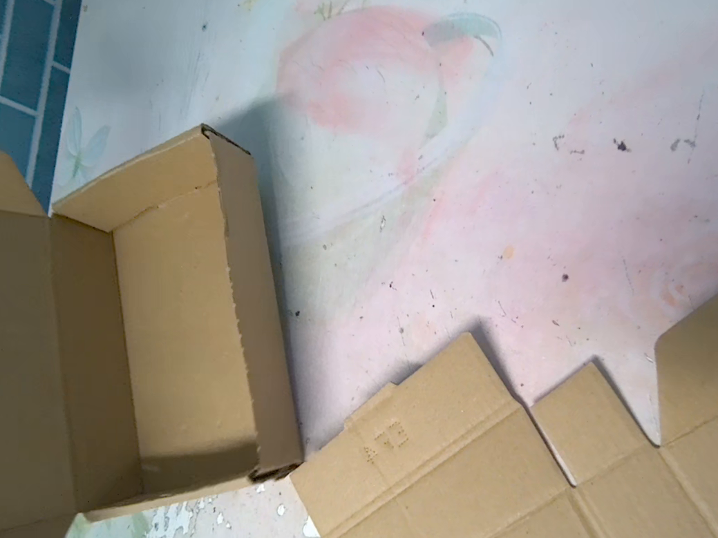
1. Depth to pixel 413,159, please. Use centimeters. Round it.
The depth is 28 cm.
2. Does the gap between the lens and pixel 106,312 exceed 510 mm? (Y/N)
N
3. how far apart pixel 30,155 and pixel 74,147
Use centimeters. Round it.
approx 11 cm
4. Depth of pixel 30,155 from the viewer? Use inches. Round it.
I'd say 27 in.
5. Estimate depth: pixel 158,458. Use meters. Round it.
About 0.37 m from the camera.
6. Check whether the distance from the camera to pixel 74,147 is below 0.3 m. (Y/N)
N
